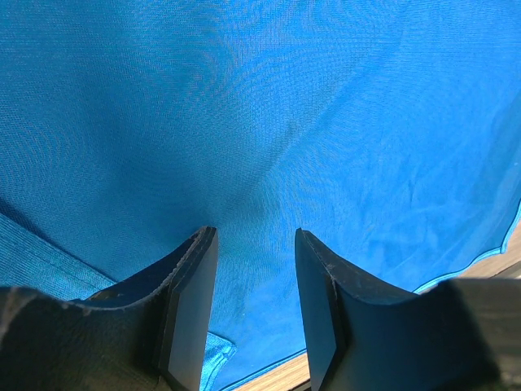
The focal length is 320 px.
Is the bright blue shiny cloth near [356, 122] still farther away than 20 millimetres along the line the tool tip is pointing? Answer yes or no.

yes

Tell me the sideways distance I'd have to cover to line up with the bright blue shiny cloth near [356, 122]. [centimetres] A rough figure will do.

5 to the right

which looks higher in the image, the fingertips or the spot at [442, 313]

the fingertips

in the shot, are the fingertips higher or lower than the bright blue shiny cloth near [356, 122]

lower

